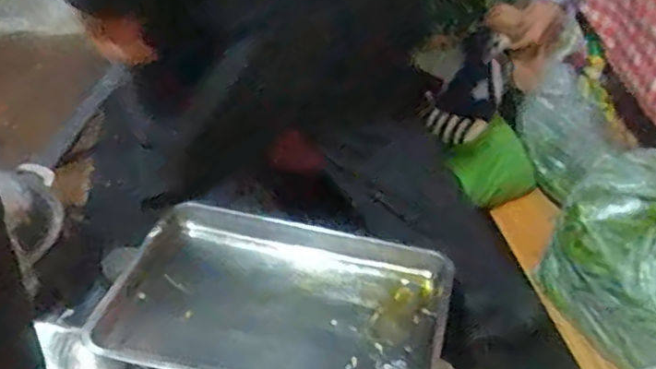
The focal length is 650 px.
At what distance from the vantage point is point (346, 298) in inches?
42.71

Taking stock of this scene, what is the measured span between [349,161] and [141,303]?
1.474ft

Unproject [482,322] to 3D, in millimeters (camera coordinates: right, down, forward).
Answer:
(304, 273, 1262)

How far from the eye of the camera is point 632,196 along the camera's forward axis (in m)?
1.31

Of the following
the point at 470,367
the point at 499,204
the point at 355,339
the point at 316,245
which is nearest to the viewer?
the point at 355,339

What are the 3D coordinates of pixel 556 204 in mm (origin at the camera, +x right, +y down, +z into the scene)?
(620, 54, 1723)

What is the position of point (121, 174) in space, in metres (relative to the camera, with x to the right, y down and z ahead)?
(-0.390, -0.017, 1.278)

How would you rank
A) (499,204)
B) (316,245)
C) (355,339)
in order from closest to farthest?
(355,339) < (316,245) < (499,204)

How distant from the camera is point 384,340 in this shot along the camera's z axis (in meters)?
1.01

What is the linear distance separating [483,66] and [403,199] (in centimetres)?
50.0

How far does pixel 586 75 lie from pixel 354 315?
4.188 ft

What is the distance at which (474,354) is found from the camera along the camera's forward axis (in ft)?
4.26

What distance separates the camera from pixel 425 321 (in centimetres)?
104.4

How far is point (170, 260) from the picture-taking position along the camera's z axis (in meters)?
1.11

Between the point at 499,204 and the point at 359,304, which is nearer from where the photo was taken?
the point at 359,304

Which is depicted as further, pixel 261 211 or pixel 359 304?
pixel 261 211

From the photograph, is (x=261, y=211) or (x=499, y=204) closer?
(x=261, y=211)

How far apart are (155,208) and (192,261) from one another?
190 millimetres

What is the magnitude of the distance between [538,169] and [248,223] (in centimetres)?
87.6

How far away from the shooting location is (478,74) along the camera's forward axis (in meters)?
1.55

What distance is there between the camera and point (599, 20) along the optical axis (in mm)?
1684

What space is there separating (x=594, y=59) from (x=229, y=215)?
1204 millimetres

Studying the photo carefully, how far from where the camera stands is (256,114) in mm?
1259
